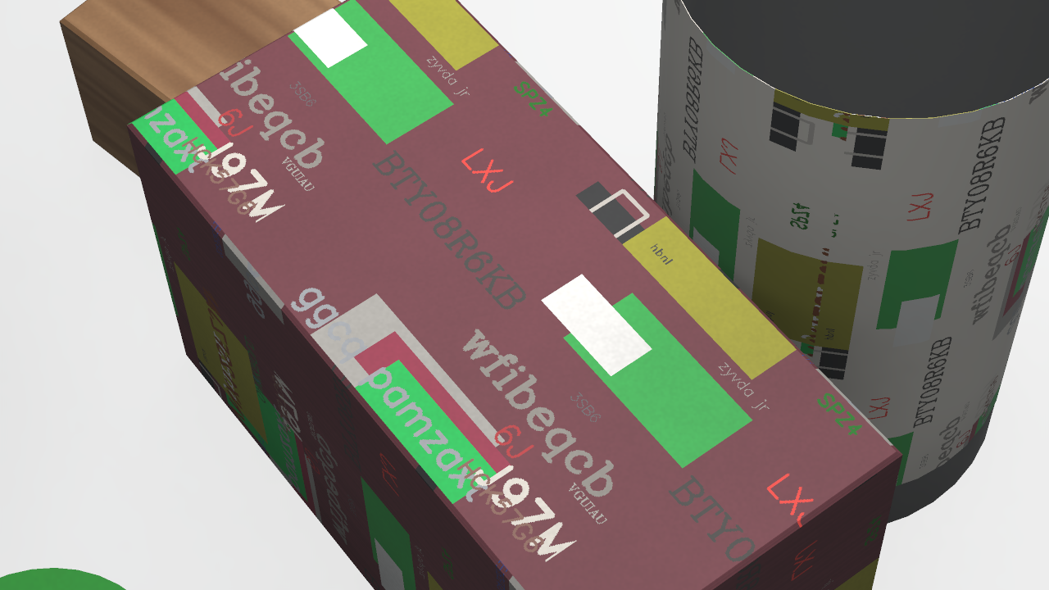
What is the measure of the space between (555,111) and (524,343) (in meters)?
0.049

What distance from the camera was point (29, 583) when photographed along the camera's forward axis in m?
0.265

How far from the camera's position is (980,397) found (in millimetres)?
433

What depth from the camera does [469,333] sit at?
1.276 ft

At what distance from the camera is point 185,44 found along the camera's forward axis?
471 mm

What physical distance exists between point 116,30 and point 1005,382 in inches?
7.56

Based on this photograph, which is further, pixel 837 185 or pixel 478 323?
pixel 478 323

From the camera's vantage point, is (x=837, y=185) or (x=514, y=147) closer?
(x=837, y=185)

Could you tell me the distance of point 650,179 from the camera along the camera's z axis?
1.646 ft

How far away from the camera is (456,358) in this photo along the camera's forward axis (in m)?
0.386

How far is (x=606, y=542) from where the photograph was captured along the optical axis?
1.203 feet

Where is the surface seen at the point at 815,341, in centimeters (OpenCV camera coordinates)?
(4.9, 0.8, 39.9)

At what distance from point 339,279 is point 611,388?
0.165 ft

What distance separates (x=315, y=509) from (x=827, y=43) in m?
0.164

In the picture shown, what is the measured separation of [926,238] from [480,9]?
7.12 inches

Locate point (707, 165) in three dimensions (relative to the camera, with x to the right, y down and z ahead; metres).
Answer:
(0.029, -0.021, 0.379)

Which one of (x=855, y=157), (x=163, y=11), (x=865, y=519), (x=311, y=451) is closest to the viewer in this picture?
(x=855, y=157)

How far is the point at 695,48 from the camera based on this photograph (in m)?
0.362

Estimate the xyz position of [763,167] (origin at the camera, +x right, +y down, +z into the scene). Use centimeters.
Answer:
(3.7, -2.0, 36.7)

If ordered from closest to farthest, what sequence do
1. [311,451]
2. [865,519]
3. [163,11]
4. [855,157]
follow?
[855,157]
[865,519]
[311,451]
[163,11]

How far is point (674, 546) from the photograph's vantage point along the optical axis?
36.6cm

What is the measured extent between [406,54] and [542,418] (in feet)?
0.261

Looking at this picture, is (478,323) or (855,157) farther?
(478,323)
